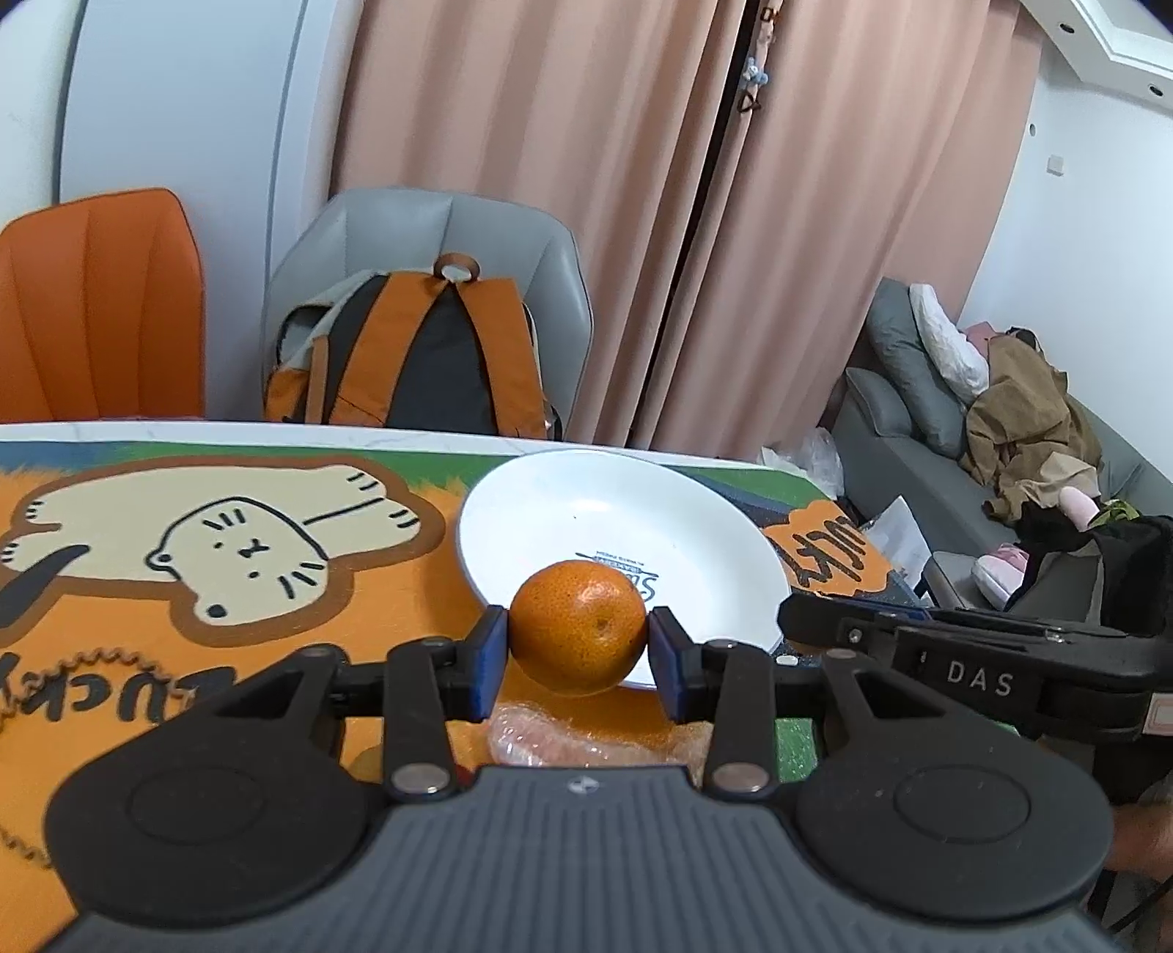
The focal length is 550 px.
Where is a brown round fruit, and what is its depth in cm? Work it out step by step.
Pixel: (576, 616)
Edges: (509, 627), (646, 627)
Apparent span = 646 - 509 = 137 px
Physical span ~ 3.4 cm
Depth = focal length * physical span / apparent span = 550 * 3.4 / 137 = 13.6 cm
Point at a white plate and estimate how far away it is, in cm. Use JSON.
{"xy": [690, 550], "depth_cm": 37.8}
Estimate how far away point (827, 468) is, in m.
1.907
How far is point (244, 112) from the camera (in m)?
0.622
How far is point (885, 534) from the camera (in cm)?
153.3
